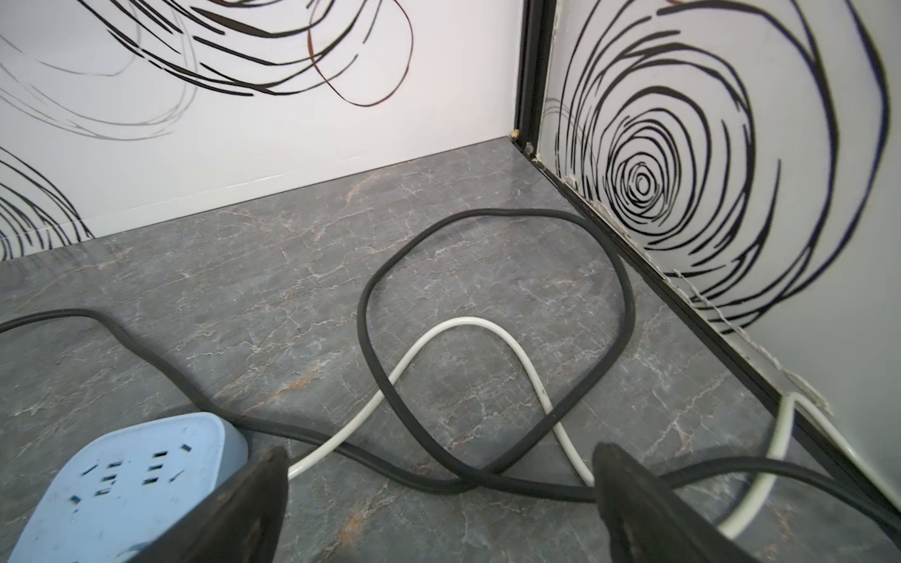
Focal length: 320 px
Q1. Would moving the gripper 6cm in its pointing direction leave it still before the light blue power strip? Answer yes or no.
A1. no

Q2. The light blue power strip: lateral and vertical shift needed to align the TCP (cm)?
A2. left by 16.7; down by 8.0

